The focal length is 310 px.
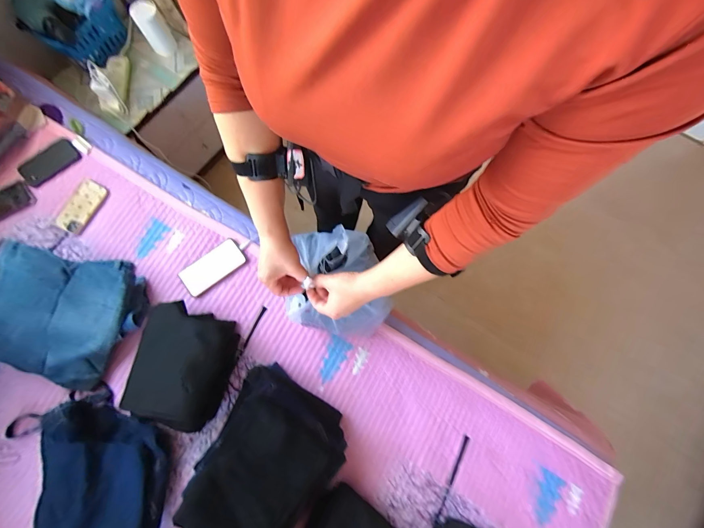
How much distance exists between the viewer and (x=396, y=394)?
0.732 meters

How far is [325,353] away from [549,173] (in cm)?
61.2

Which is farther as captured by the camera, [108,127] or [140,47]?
[140,47]

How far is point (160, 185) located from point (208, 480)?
0.713 metres

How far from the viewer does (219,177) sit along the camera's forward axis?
1342mm

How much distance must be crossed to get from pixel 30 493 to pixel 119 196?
27.64 inches

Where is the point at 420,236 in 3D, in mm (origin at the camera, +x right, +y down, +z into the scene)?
(87, -35, 395)

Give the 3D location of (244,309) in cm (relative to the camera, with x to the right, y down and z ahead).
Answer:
(-26.2, 11.2, 75.3)

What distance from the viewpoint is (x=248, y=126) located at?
15.15 inches

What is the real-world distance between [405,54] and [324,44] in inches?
2.14

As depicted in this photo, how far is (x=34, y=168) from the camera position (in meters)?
0.834

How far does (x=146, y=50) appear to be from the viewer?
1.022 m

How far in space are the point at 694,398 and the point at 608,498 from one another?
1.122 m

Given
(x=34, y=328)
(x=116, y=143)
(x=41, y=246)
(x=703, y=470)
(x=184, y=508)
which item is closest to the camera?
(x=184, y=508)

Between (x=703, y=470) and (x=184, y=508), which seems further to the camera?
(x=703, y=470)

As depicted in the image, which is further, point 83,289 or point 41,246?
point 41,246

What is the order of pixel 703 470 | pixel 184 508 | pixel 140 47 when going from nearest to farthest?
pixel 184 508 → pixel 140 47 → pixel 703 470

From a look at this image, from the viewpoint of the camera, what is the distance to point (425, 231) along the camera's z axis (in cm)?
39.5

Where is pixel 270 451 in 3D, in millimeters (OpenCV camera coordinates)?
(-149, 344, 566)

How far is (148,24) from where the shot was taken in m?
0.943

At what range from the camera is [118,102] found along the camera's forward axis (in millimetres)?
924

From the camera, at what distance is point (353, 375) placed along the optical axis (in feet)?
2.405

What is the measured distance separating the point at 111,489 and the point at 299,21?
84.7 cm
